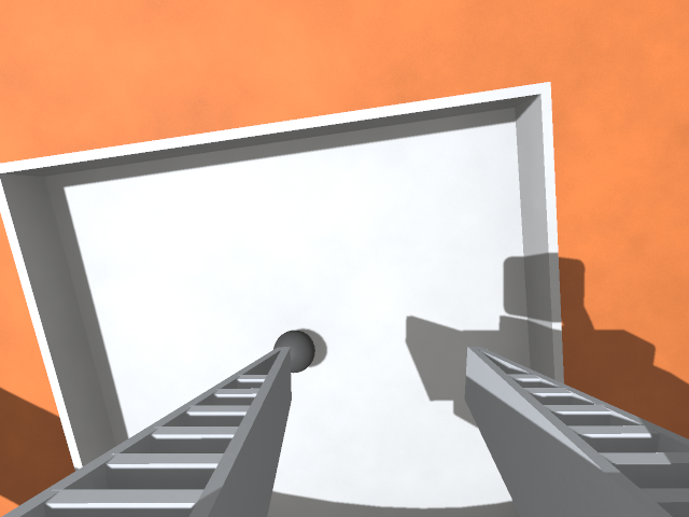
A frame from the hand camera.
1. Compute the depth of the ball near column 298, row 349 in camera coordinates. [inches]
8.7in
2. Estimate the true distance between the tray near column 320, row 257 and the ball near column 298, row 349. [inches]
2.2in
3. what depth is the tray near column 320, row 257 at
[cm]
23.4cm
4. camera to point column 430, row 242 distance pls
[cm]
23.2cm
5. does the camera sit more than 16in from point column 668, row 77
No
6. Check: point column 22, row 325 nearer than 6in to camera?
No
